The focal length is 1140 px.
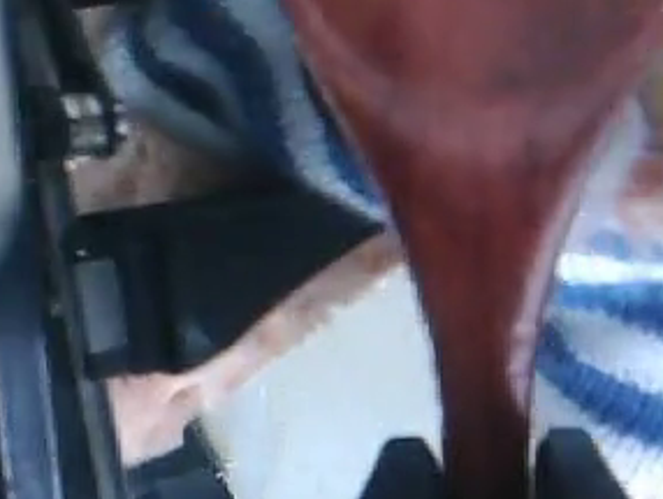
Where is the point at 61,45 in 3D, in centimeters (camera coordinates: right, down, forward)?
(-3.5, -2.7, 15.6)

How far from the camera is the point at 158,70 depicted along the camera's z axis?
0.17 meters

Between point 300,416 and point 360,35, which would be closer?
point 360,35

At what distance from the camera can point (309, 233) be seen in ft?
0.59

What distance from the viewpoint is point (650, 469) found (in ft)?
0.50

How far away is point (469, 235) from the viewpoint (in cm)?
10.0

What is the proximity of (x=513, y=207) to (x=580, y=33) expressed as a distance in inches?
0.64

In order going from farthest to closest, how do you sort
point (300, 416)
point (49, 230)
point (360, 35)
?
1. point (300, 416)
2. point (49, 230)
3. point (360, 35)

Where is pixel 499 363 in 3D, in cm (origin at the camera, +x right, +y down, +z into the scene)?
(1.5, 1.0, 10.3)

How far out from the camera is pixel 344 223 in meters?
0.18

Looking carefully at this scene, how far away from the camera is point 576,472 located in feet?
0.34

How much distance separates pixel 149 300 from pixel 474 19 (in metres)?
0.09

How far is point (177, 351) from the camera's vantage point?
176 millimetres

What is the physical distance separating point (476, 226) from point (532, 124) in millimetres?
10

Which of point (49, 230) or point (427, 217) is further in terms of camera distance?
point (49, 230)

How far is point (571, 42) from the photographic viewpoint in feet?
0.31

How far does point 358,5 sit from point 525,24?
1.4cm

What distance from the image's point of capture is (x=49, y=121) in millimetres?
153

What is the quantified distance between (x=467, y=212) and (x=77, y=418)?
9.1cm

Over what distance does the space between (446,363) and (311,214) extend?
7.8 centimetres

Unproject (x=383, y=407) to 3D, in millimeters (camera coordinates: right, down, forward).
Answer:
(18, 53, 389)

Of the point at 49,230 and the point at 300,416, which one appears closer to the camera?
the point at 49,230

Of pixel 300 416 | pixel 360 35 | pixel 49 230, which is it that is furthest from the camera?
pixel 300 416
